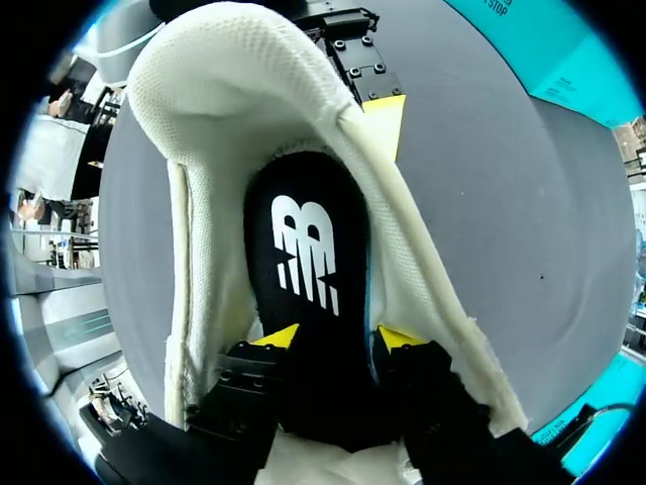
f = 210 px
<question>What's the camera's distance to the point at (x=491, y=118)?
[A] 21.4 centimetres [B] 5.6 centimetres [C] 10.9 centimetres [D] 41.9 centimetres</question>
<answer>[C]</answer>
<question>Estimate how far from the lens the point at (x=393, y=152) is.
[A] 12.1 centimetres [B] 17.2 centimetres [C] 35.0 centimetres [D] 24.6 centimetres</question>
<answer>[A]</answer>
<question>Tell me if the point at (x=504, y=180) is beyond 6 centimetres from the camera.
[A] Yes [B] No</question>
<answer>[A]</answer>
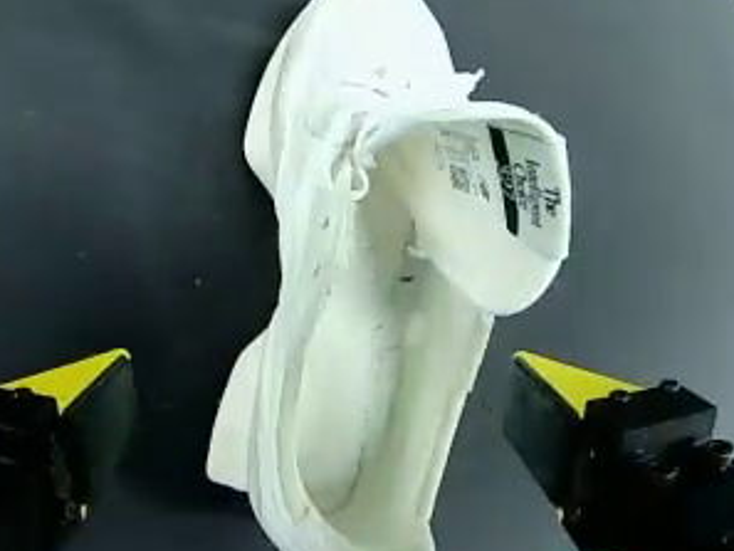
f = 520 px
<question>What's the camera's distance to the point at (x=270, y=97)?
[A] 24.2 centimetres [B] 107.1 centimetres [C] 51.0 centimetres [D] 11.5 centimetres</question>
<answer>[A]</answer>
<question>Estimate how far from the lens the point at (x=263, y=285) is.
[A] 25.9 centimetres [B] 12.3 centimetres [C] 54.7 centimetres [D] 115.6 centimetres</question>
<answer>[A]</answer>
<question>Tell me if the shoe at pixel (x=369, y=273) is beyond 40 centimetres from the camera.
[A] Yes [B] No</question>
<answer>[B]</answer>
